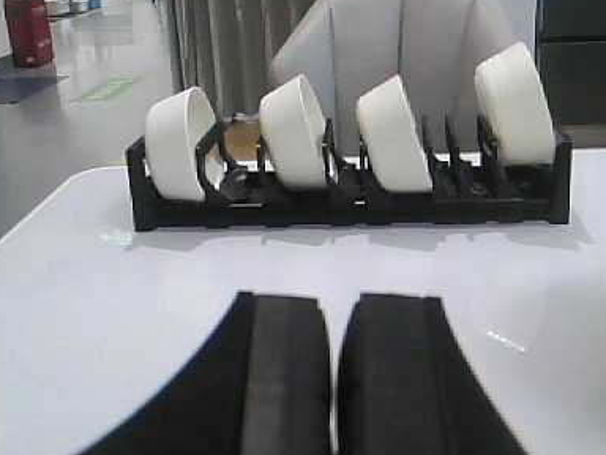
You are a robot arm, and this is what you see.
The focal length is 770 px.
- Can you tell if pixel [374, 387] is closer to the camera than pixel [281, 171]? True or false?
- true
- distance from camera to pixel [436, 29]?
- Around 151.1 cm.
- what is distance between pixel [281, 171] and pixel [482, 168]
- Roughly 20.9 cm in a straight line.
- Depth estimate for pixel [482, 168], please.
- About 77.8 cm.
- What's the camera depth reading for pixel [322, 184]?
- Depth: 72.5 cm.
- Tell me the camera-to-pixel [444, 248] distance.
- About 65.9 cm from the camera.
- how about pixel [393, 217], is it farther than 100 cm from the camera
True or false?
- false
